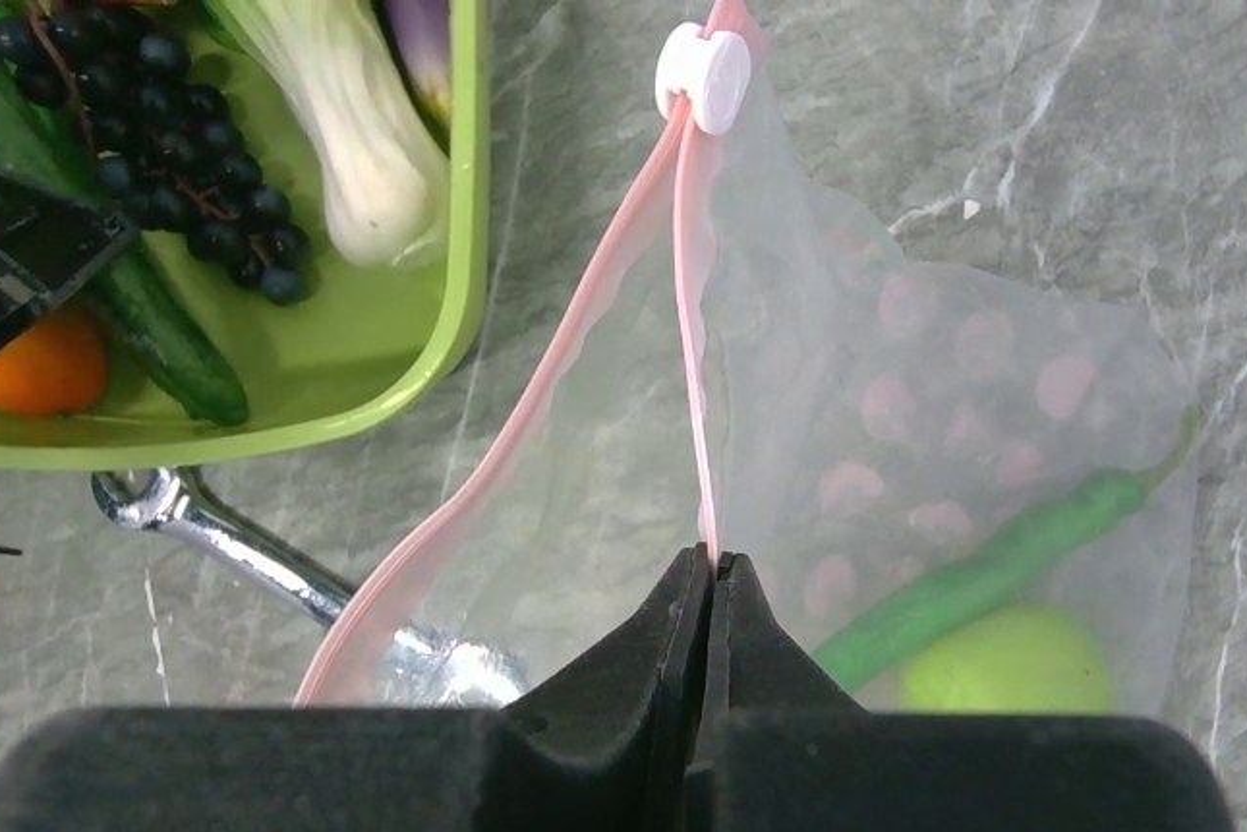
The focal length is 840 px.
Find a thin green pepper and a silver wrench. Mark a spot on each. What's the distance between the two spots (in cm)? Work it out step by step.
Thin green pepper: pixel (973, 585), depth ≈ 36.2 cm
Silver wrench: pixel (449, 672), depth ≈ 37.9 cm
Gap in the image plane ≈ 23.6 cm
Depth gap = 37.9 - 36.2 = 1.7 cm
Distance = √(gap in the image plane² + depth gap²) = √(23.6² + 1.7²) = 23.7 cm
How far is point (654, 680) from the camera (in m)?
0.09
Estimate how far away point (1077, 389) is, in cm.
36.3
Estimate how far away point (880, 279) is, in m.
0.37
